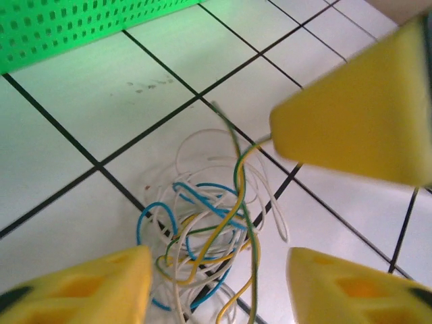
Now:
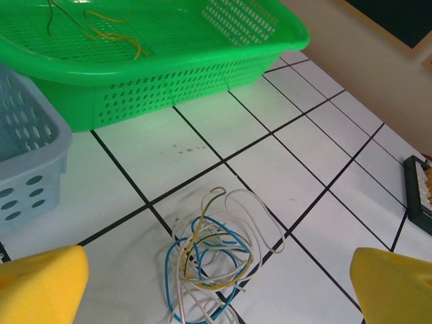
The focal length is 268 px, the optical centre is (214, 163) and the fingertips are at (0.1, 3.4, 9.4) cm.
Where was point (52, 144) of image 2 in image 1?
out of view
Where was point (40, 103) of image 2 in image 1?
out of view
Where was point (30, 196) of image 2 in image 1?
out of view
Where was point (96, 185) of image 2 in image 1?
[19, 150]
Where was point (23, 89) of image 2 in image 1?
out of view
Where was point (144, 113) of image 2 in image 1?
[81, 44]
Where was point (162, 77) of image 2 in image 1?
out of view
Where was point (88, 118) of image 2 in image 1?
out of view
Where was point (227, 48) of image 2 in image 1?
out of view
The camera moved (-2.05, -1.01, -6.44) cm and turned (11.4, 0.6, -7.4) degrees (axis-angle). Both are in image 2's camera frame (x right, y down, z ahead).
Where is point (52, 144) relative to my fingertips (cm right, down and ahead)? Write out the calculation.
Match in image 1: out of view, so can't triangulate
Depth: about 13.5 cm
Right of the camera = (x - centre x) * depth / focal length = (52 - 214) * 13.5 / 268 = -8.2 cm
Down from the camera = (y - centre y) * depth / focal length = (144 - 163) * 13.5 / 268 = -1.0 cm
From the fingertips = (right, down, depth) - fingertips = (-8.2, -1.0, 13.5) - (0.1, 3.4, 9.4) = (-8.3, -4.4, 4.1) cm
Between the fingers? no
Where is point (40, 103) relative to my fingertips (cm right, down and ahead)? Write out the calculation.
Match in image 1: out of view, so can't triangulate
Depth: about 14.7 cm
Right of the camera: about -9.7 cm
Down from the camera: about -3.3 cm
From the fingertips = (right, down, depth) - fingertips = (-9.7, -3.3, 14.7) - (0.1, 3.4, 9.4) = (-9.8, -6.7, 5.3) cm
Between the fingers? no
